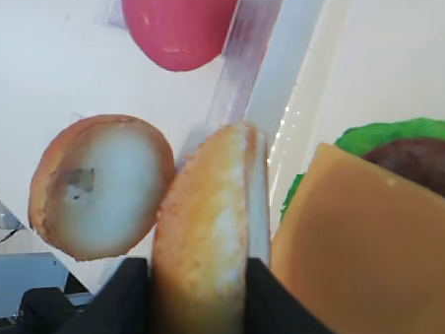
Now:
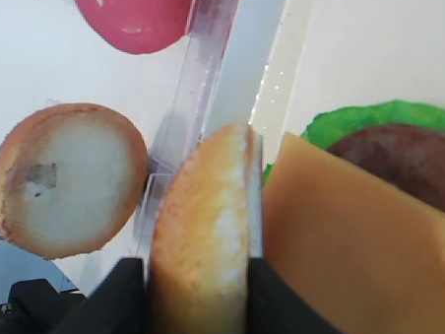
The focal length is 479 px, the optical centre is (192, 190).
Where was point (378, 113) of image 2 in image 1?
[405, 129]
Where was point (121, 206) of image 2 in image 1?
[148, 213]
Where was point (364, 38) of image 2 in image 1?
[388, 64]
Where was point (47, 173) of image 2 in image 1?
[86, 178]
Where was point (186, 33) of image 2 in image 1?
[222, 53]
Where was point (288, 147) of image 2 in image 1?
[322, 156]
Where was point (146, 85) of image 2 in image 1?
[173, 101]
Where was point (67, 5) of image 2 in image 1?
[96, 26]
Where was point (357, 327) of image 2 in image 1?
[391, 316]
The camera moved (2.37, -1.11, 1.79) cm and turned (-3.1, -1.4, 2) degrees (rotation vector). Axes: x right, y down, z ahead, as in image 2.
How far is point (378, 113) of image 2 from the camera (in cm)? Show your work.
In image 1: (405, 129)
Lens distortion: small
With the camera's turn undone = (405, 129) rotated by (3.1, 1.4, -2) degrees = (418, 94)
Disparity in x = 418 - 378 = 40 px
Pixels from centre = 418 - 192 = 226 px
Depth = (focal length · move right - pixels from centre · move ahead) / disparity = (479 · 2.37 - 226 · 1.79) / 40 = (1135.23 - 404.54) / 40 = 730.69 / 40 = 18.3 cm
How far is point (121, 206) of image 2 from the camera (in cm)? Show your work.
In image 1: (148, 213)
Lens distortion: small
With the camera's turn undone = (148, 213) rotated by (3.1, 1.4, -2) degrees = (160, 188)
Disparity in x = 160 - 121 = 39 px
Pixels from centre = 160 - 192 = -32 px
Depth = (focal length · move right - pixels from centre · move ahead) / disparity = (479 · 2.37 - (-32) · 1.79) / 39 = (1135.23 - (-57.28)) / 39 = 1192.51 / 39 = 30.6 cm
